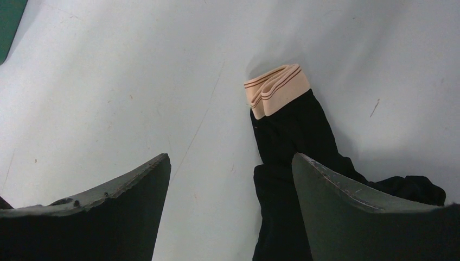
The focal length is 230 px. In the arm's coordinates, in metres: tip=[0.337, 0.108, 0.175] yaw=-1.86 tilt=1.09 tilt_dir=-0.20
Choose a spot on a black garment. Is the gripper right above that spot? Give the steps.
Black garment: pixel (293, 131)
Where the gripper would land: (251, 168)
Gap right in the picture ~ 0.051 m
Gap up in the picture ~ 0.041 m
Picture right, in the arm's axes = (cos(yaw), sin(yaw)) = (cos(-1.86), sin(-1.86)) = (-0.285, -0.958)
Picture up, in the arm's axes = (-sin(yaw), cos(yaw)) = (0.958, -0.285)
Move = gap right * picture right + gap up * picture up = 0.051 * (-0.285, -0.958) + 0.041 * (0.958, -0.285) = (0.025, -0.061) m
Goal = tip + move = (0.337, 0.108) + (0.025, -0.061) = (0.362, 0.047) m
Distance to move = sqrt(0.025**2 + (-0.061)**2) = 0.066 m
Lined up (within 0.02 m)? 0.066 >= 0.02, so no
